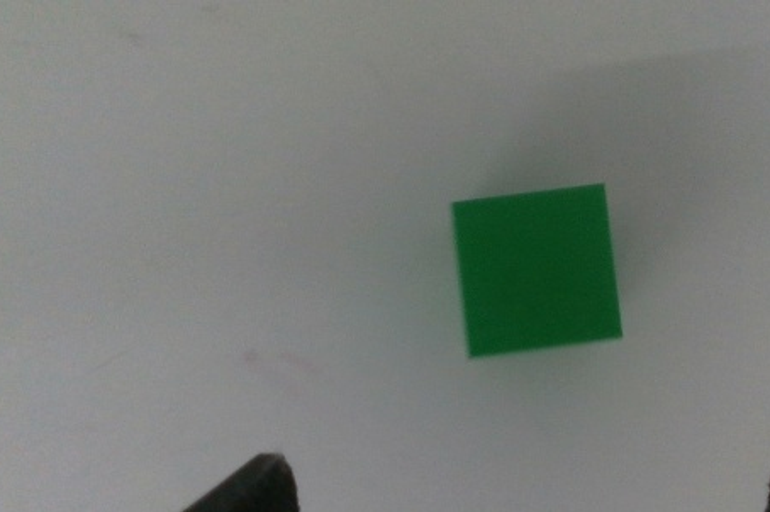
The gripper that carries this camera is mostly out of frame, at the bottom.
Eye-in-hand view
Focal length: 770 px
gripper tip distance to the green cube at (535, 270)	126 mm.
